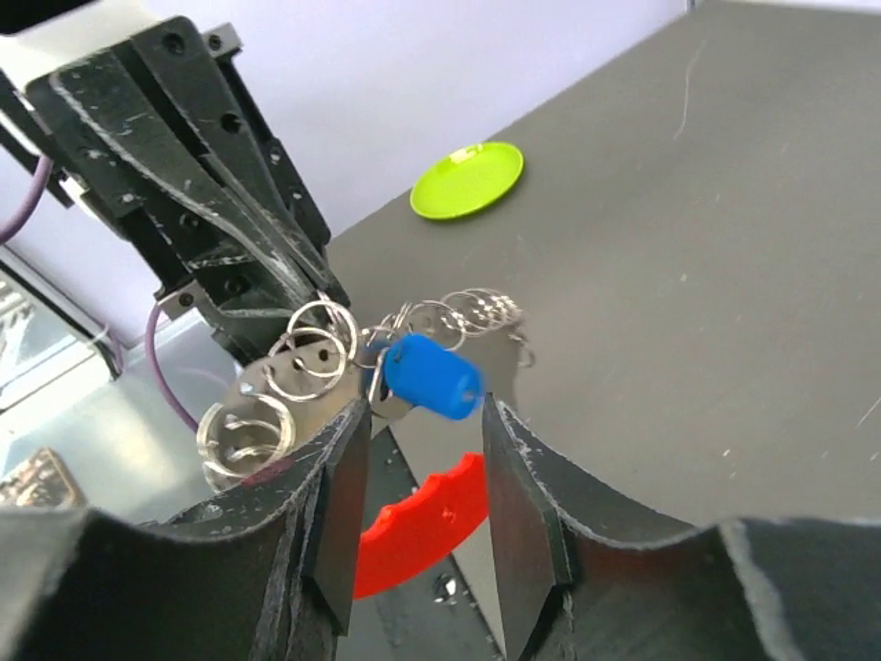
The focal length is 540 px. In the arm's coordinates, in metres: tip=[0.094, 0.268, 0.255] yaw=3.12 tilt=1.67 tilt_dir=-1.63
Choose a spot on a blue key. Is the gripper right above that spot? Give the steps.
Blue key: at (427, 375)
Going straight down, the gripper lands at: (586, 655)
Gap right in the picture ~ 0.001 m
Gap up in the picture ~ 0.010 m
Picture right, in the arm's axes = (cos(yaw), sin(yaw)) = (cos(3.12), sin(3.12)) = (-1.000, 0.022)
Picture up, in the arm's axes = (-sin(yaw), cos(yaw)) = (-0.022, -1.000)
Move = gap right * picture right + gap up * picture up = 0.001 * (-1.000, 0.022) + 0.010 * (-0.022, -1.000) = (-0.001, -0.010) m
Goal = tip + move = (0.094, 0.268) + (-0.001, -0.010) = (0.093, 0.258) m
Distance to move = sqrt((-0.001)**2 + (-0.010)**2) = 0.010 m
Lined up (within 0.02 m)? 0.010 < 0.02, so yes
